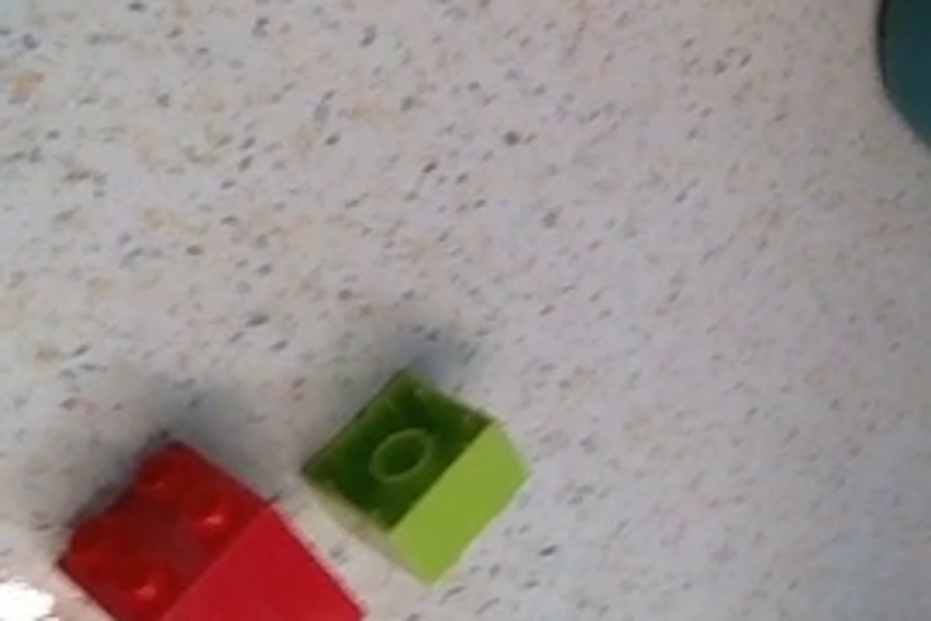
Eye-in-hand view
Input: If the light green lego located at <425, 470> were pushed directly away from the red lego located at <194, 564>, would it move to the left or right in the image?
A. left B. right
Output: B
Input: Sweeping the light green lego located at <425, 470> closer to the red lego located at <194, 564>: fingers go on which side of the light green lego located at <425, 470>, right or left, in the camera view?
A. right B. left
Output: A
